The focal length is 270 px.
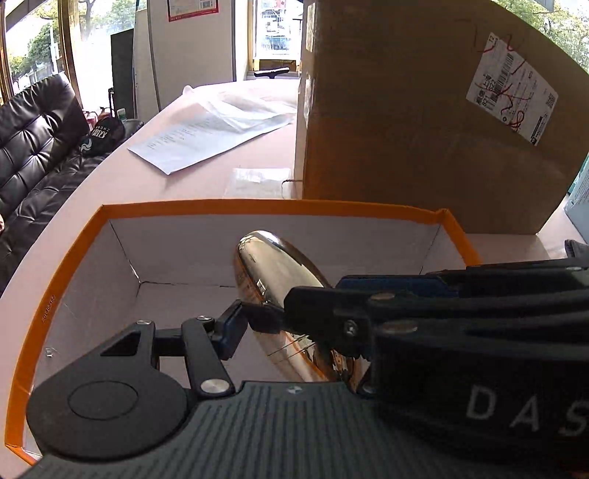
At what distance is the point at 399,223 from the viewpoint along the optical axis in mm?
211

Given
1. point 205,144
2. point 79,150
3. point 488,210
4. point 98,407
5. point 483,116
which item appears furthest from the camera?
point 79,150

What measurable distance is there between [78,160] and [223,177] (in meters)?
1.327

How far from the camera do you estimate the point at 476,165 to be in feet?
0.782

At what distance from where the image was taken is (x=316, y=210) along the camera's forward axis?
7.98 inches

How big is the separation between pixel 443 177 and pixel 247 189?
26.6 cm

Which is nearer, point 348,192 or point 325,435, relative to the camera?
point 325,435

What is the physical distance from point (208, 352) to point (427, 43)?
24.8 cm

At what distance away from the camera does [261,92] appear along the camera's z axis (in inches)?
28.29

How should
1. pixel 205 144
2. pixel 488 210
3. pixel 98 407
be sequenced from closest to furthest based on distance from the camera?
1. pixel 98 407
2. pixel 488 210
3. pixel 205 144

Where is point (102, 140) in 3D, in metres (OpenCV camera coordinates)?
(-1.045, -0.544, 1.135)

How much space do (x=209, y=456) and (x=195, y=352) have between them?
43 mm

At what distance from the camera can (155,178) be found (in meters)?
0.411

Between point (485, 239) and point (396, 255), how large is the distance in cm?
20.8

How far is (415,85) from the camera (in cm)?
18.3

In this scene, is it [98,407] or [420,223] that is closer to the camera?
[98,407]

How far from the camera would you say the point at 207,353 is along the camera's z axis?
0.078 m

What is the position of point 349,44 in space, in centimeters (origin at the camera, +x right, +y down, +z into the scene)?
(4.1, -14.6, 16.1)

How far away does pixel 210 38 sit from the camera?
1.108 metres

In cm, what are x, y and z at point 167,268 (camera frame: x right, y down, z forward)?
(-12.2, 2.6, 24.1)

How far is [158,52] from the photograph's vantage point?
1.135m

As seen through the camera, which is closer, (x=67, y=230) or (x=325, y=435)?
(x=325, y=435)

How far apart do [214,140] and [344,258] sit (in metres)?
0.395
